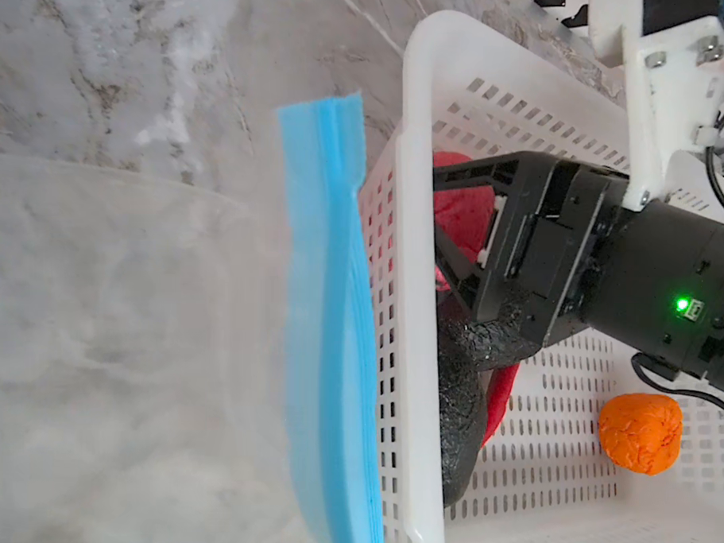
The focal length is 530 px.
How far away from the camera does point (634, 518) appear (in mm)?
383

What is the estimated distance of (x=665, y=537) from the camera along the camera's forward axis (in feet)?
1.151

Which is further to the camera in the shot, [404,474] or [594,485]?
[594,485]

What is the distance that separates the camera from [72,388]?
224mm

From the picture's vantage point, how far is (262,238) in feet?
0.949

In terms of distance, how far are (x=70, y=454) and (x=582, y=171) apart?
226mm

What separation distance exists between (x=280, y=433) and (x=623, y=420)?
266 mm

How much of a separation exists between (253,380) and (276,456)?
38 mm

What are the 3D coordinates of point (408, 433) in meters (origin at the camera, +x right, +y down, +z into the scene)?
(0.017, 0.055, 0.184)

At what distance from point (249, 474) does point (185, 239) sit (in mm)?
109

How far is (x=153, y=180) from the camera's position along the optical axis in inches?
10.47

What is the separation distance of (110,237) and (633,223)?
0.221 meters

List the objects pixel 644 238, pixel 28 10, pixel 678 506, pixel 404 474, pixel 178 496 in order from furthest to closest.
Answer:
pixel 678 506, pixel 28 10, pixel 178 496, pixel 644 238, pixel 404 474

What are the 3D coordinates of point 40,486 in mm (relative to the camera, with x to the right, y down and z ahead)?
(-125, 79, 208)

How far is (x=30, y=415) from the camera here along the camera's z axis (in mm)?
214

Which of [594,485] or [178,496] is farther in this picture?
[594,485]

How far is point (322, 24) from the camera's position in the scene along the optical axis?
13.63 inches

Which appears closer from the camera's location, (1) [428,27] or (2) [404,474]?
(2) [404,474]

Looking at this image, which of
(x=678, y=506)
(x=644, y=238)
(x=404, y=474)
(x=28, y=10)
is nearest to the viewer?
(x=404, y=474)

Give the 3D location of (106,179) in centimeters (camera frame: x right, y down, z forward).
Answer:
(-11.1, -3.5, 25.4)

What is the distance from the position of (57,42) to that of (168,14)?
0.180ft

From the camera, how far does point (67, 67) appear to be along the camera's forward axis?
0.259 m

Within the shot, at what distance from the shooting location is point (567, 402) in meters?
0.399
